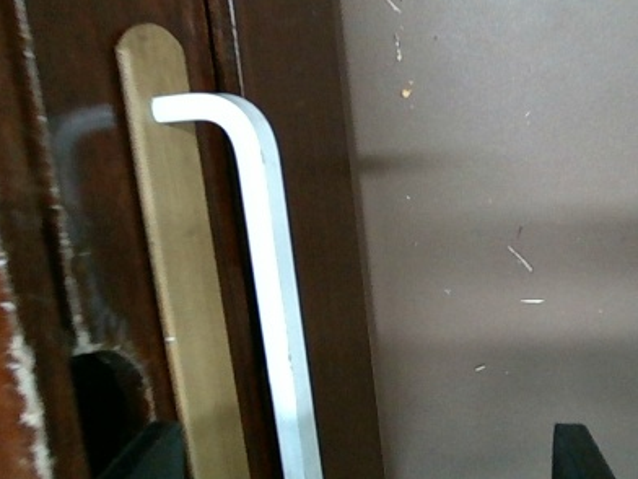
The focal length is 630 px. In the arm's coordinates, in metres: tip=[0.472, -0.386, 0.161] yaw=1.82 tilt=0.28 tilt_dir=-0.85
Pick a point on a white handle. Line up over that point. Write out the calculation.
White handle: pixel (274, 325)
Where the gripper would land: (469, 252)
Error right in the image ≈ -0.034 m
Error up in the image ≈ 0.022 m (as if seen from straight overhead; perspective puts the point's pixel below the landing spot)
Image right, in the arm's axes = (cos(yaw), sin(yaw)) = (cos(1.82), sin(1.82)) = (-0.247, 0.969)
Image up, in the arm's axes = (-sin(yaw), cos(yaw)) = (-0.969, -0.247)
Move = error right * image right + error up * image up = -0.034 * (-0.247, 0.969) + 0.022 * (-0.969, -0.247) = (-0.013, -0.038) m
Goal = tip + move = (0.472, -0.386) + (-0.013, -0.038) = (0.459, -0.424) m
Length of the move = sqrt((-0.013)^2 + (-0.038)^2) = 0.040 m
Lined up before the move (within 0.02 m)? 0.040 >= 0.02, so no
